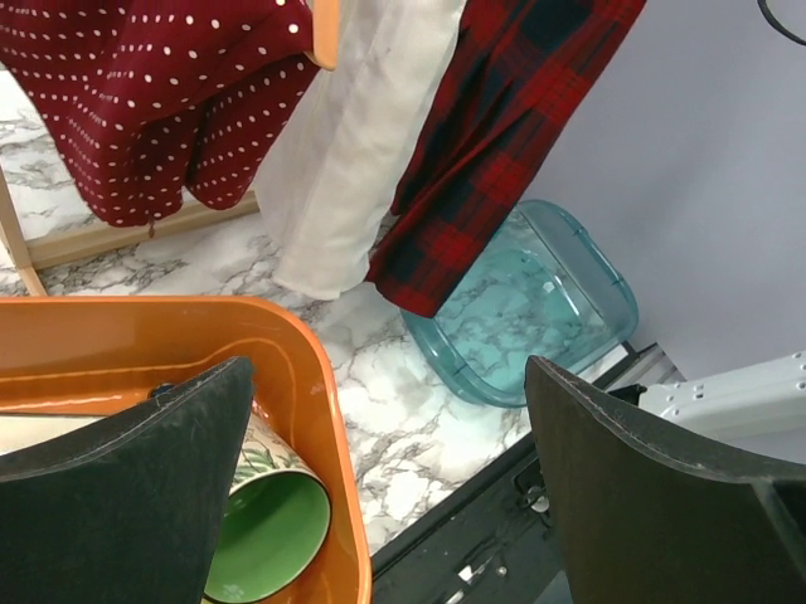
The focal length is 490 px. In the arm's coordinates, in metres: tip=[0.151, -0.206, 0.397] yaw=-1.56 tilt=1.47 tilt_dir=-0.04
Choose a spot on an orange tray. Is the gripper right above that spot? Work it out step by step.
Orange tray: pixel (77, 355)
Spot straight below the gripper: (235, 535)
Gap right in the picture ~ -0.148 m
Gap up in the picture ~ 0.118 m
Picture right, in the arm's axes = (cos(yaw), sin(yaw)) = (cos(-1.56), sin(-1.56)) = (0.011, -1.000)
Picture up, in the arm's axes = (-sin(yaw), cos(yaw)) = (1.000, 0.011)
Move = gap right * picture right + gap up * picture up = -0.148 * (0.011, -1.000) + 0.118 * (1.000, 0.011) = (0.116, 0.149) m
Goal = tip + move = (0.151, -0.206) + (0.116, 0.149) = (0.267, -0.057) m
Length of the move = sqrt(0.116**2 + 0.149**2) = 0.189 m
Lined up (within 0.02 m)? 0.189 >= 0.02, so no
